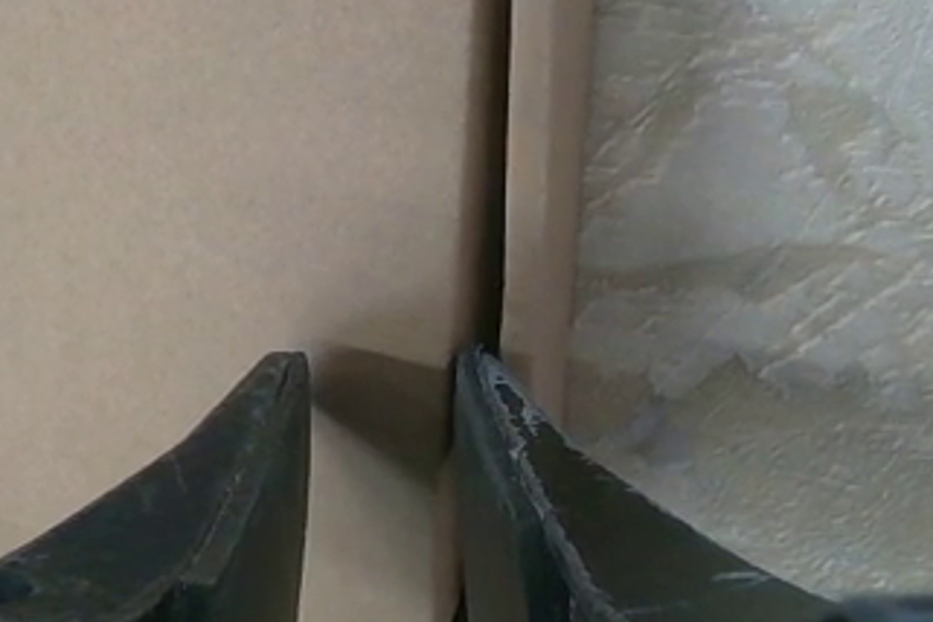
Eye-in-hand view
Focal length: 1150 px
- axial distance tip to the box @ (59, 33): 42 millimeters
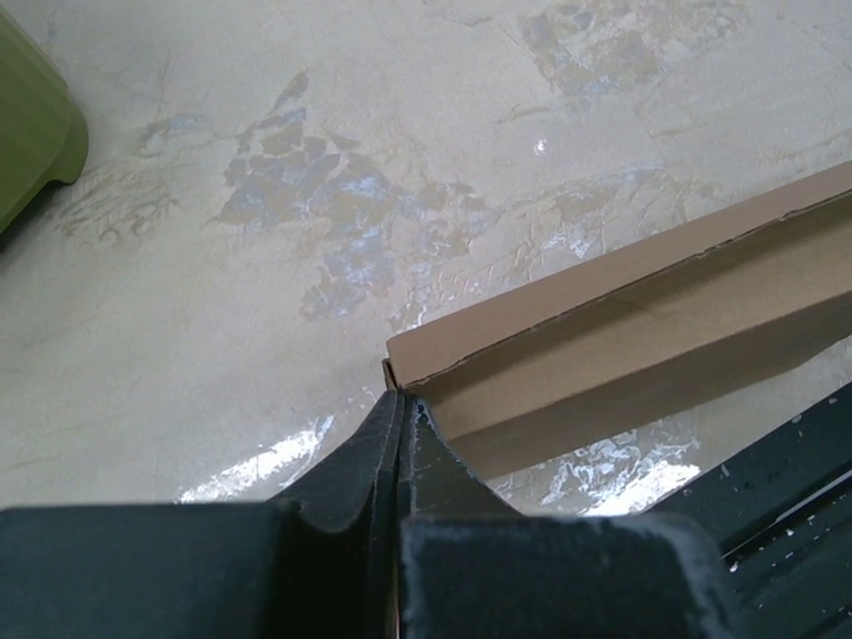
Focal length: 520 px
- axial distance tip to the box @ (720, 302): 24 millimeters
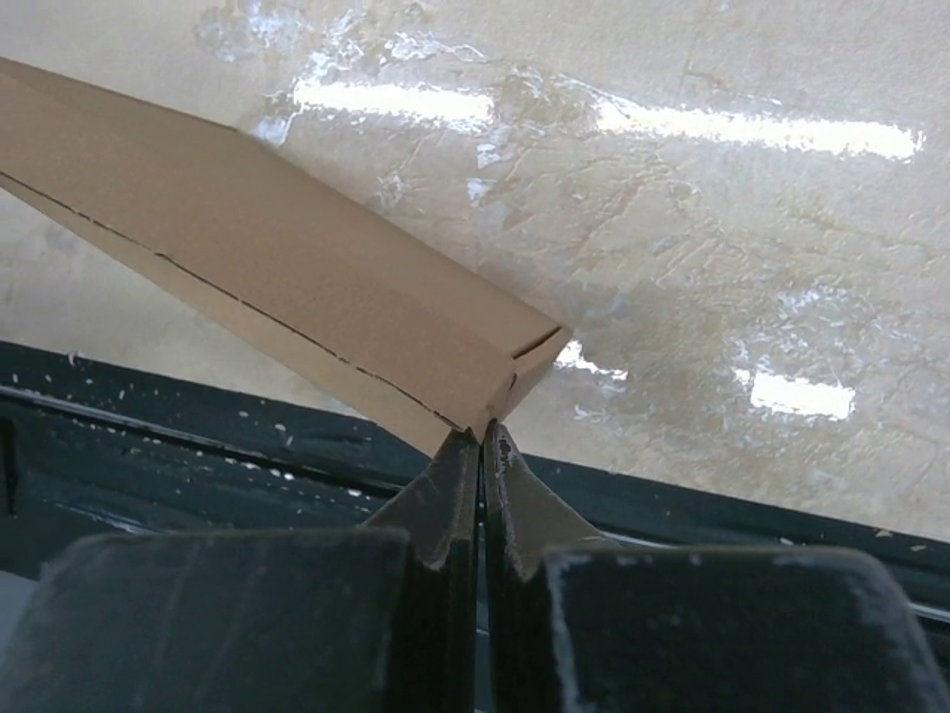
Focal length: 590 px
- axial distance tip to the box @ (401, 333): 27 millimeters
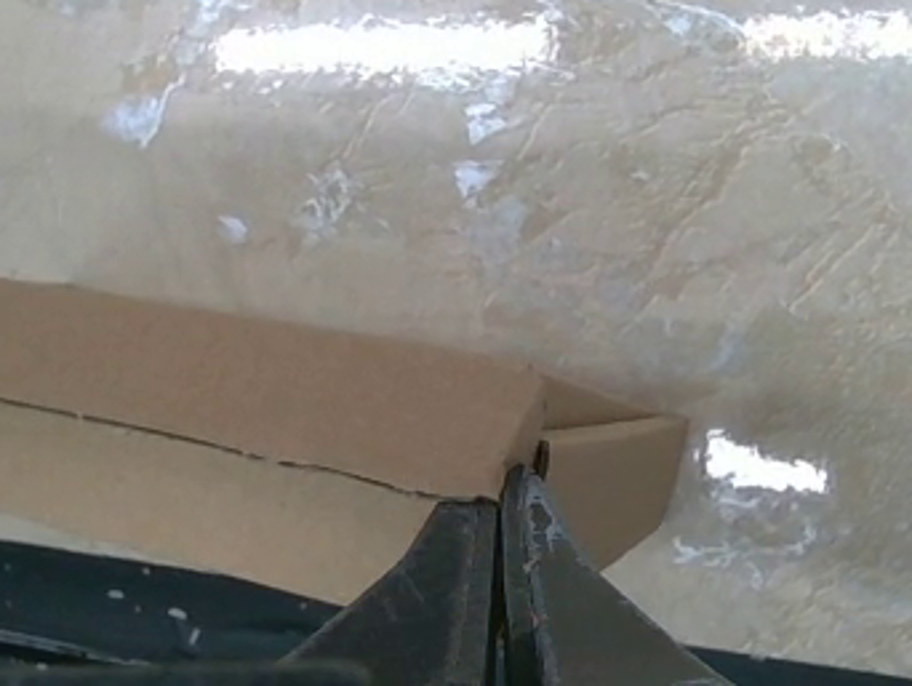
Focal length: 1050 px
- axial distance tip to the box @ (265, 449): 7 millimeters
